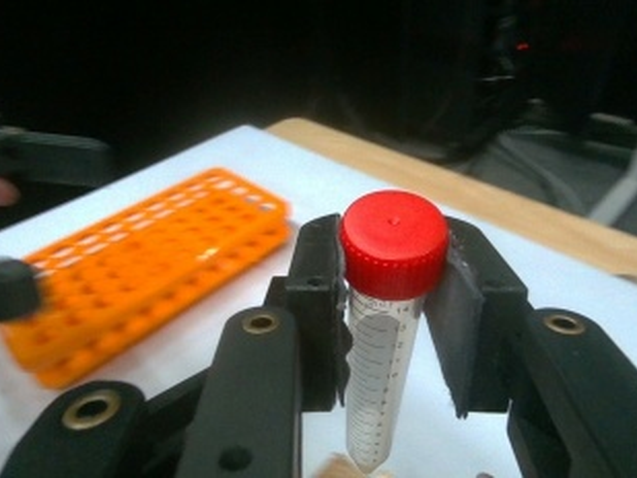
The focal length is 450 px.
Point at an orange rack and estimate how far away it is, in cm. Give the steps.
Location: (141, 264)
Opposite edges: (9, 346), (256, 186)
Apparent size = √((256 - 9)² + (346 - 186)²) = 294 px
True size ≈ 23.7 cm
Depth = focal length · true size / apparent size = 450 · 23.7 / 294 = 36.3 cm
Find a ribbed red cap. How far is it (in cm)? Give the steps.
Location: (394, 227)
Opposite edges: (343, 245), (446, 245)
Apparent size = 446 - 343 = 103 px
True size ≈ 1.9 cm
Depth = focal length · true size / apparent size = 450 · 1.9 / 103 = 8.3 cm
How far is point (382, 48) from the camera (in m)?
1.607
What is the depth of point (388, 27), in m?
1.552
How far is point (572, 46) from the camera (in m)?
1.659
